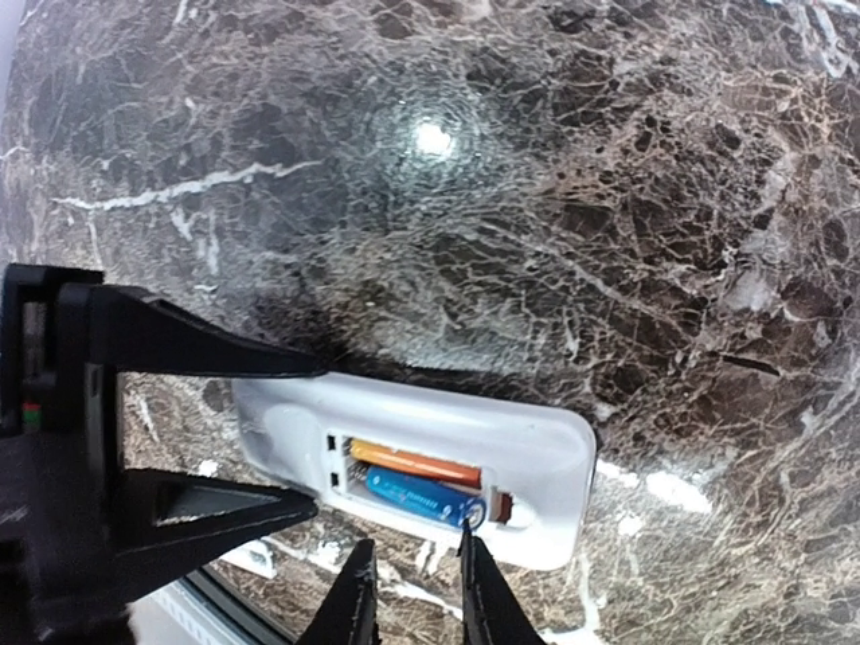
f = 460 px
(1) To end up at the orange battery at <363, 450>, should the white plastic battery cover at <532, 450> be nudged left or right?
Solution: Left
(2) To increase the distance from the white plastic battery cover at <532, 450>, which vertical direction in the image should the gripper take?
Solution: Down
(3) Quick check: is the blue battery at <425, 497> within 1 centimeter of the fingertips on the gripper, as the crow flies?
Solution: No
